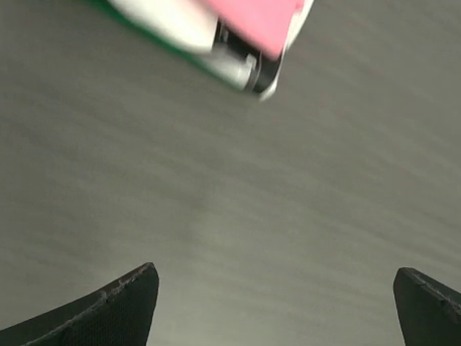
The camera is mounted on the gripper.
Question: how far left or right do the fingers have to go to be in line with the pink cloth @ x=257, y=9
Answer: Left by 0.018 m.

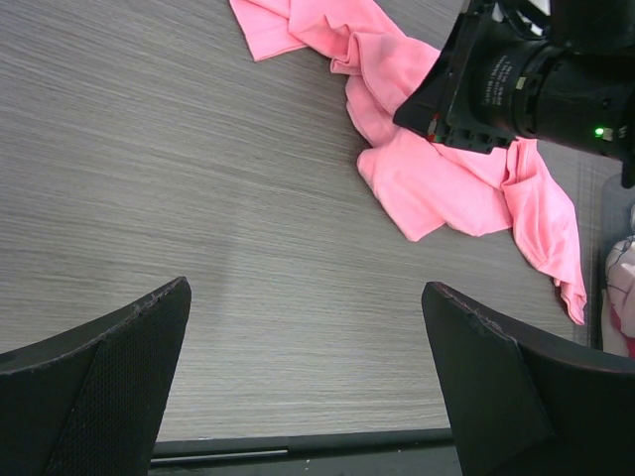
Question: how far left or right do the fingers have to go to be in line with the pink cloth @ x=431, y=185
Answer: Right by 0.133 m.

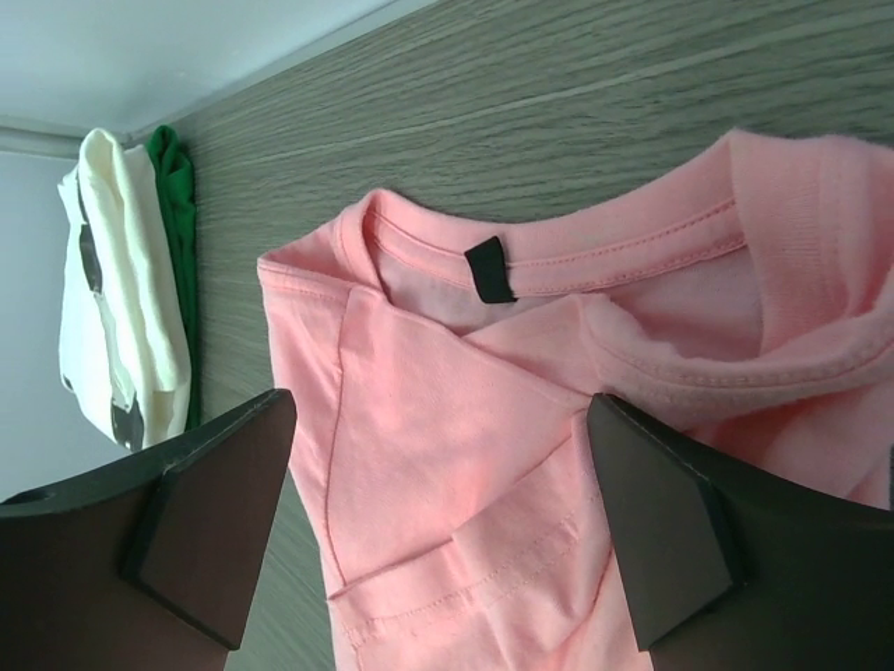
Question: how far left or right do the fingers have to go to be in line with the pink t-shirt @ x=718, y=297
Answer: Right by 0.064 m.

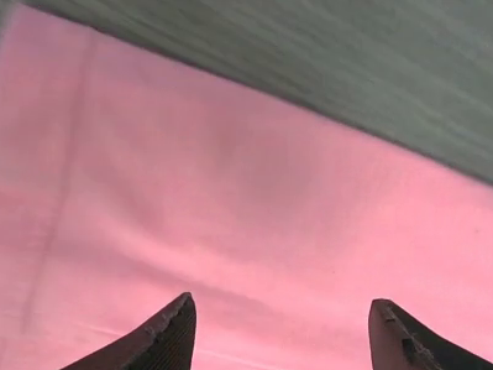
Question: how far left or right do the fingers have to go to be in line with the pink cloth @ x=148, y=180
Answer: Left by 0.049 m.

